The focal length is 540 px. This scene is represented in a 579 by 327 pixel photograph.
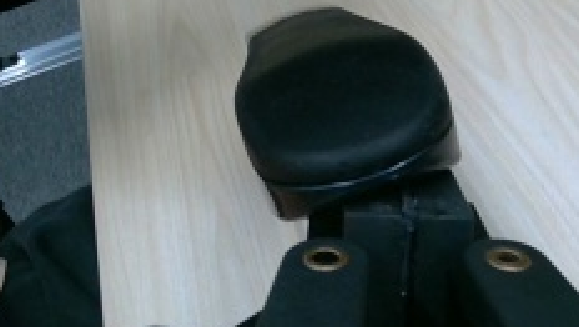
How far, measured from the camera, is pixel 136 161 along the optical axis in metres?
0.33

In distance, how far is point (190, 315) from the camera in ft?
0.87

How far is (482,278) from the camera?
68 millimetres

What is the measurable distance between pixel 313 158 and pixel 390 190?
1.4cm

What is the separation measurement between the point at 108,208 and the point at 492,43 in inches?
9.42

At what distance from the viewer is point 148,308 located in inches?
10.78

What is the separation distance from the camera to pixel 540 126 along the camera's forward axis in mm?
272

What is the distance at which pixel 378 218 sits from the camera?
82mm

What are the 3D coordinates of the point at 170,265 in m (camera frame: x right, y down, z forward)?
(-0.059, 0.051, 0.283)

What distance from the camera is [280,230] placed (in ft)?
0.91

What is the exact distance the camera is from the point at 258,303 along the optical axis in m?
0.26

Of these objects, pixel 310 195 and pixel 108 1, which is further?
pixel 108 1

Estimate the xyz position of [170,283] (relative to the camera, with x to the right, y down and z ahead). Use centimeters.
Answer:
(-5.8, 5.9, 27.8)

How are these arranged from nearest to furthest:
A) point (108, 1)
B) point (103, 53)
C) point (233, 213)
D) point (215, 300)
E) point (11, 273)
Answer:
point (215, 300) < point (233, 213) < point (11, 273) < point (103, 53) < point (108, 1)

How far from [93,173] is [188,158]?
0.191 ft

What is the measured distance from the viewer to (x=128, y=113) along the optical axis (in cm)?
34.7

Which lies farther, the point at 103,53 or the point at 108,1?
the point at 108,1

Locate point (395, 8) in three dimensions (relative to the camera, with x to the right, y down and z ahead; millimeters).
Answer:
(69, -100, 341)

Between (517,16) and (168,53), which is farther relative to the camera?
(168,53)

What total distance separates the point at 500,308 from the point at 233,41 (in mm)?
319

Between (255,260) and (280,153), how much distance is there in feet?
0.61

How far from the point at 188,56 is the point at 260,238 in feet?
0.48

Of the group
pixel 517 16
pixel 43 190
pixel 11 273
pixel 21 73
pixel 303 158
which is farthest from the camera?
pixel 21 73
